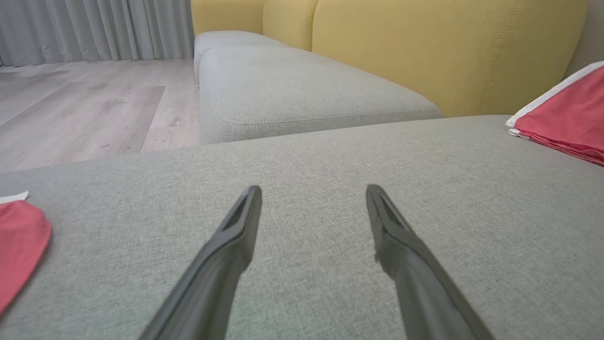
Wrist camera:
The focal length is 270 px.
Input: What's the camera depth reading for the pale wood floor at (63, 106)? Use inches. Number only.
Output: 60.7
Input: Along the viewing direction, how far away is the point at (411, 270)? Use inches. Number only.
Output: 2.7
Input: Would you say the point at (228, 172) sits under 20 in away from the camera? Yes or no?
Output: yes
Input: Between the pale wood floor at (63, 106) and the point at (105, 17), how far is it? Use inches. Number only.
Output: 70.7
